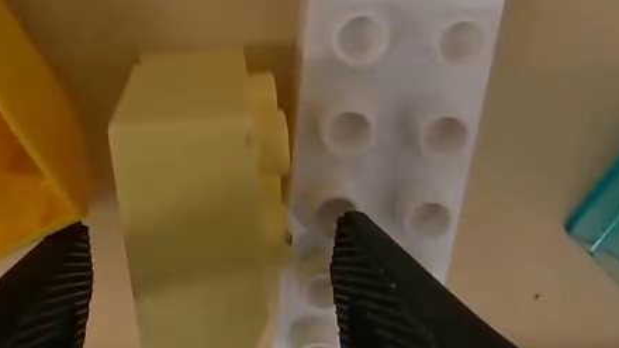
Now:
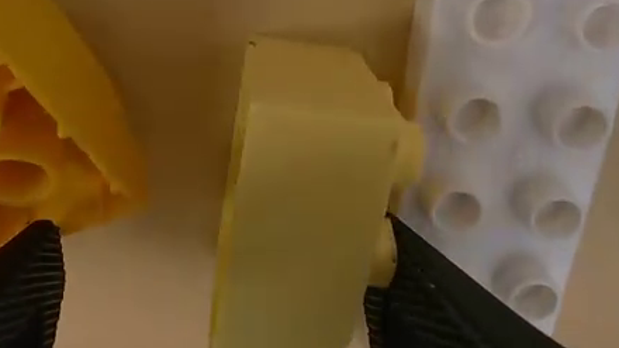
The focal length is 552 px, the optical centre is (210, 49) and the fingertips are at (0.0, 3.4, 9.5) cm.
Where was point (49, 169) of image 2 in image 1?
out of view
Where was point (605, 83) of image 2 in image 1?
[463, 96]
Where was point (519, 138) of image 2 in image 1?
[389, 148]
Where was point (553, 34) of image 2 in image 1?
[413, 51]
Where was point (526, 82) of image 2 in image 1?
[392, 96]
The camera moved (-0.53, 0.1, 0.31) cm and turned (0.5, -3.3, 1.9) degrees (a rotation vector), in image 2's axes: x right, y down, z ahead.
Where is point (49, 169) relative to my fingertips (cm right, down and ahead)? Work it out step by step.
Same point in image 1: out of view, so can't triangulate
Depth by eye ≈ 8.4 cm
Right of the camera = (x − centre x) × depth ÷ focal length = (49 − 210) × 8.4 ÷ 552 = -2.5 cm
Down from the camera = (y − centre y) × depth ÷ focal length = (169 − 49) × 8.4 ÷ 552 = 1.8 cm
Offset = (right, down, depth) − fingertips = (-2.5, 1.8, 8.4) − (0.0, 3.4, 9.5) = (-2.5, -1.6, -1.1) cm
If I closed now, would that point be between the fingertips? no
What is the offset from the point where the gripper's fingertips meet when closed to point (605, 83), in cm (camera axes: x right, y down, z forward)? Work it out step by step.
Same point in image 1: (463, 96)
Lens distortion: too large to triangulate
Depth by eye ≈ 8.8 cm
Right of the camera = (x − centre x) × depth ÷ focal length = (605 − 210) × 8.8 ÷ 552 = 6.3 cm
Down from the camera = (y − centre y) × depth ÷ focal length = (83 − 49) × 8.8 ÷ 552 = 0.5 cm
Offset = (right, down, depth) − fingertips = (6.3, 0.5, 8.8) − (0.0, 3.4, 9.5) = (6.3, -2.9, -0.7) cm
If I closed now, would that point be between the fingertips? no
